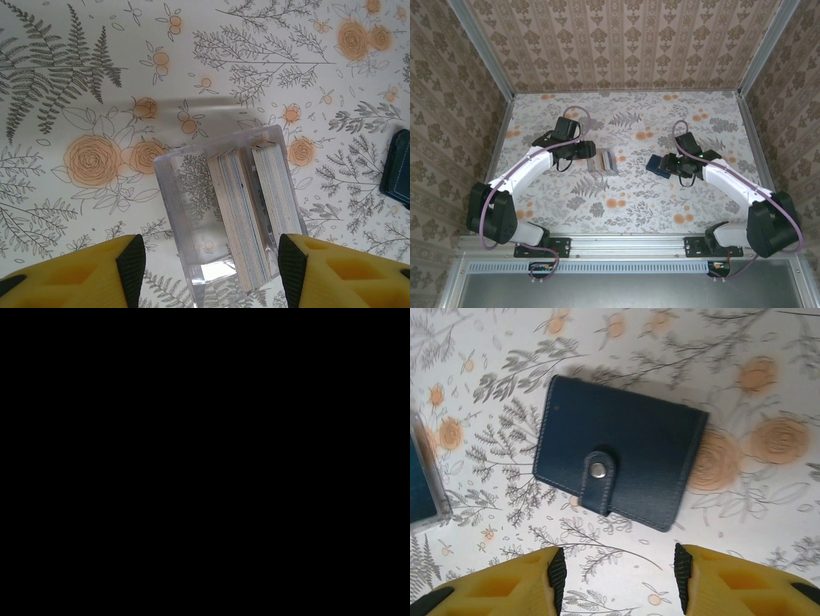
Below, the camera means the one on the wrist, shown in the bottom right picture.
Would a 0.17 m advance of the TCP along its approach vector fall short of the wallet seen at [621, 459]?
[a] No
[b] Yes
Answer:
[a] No
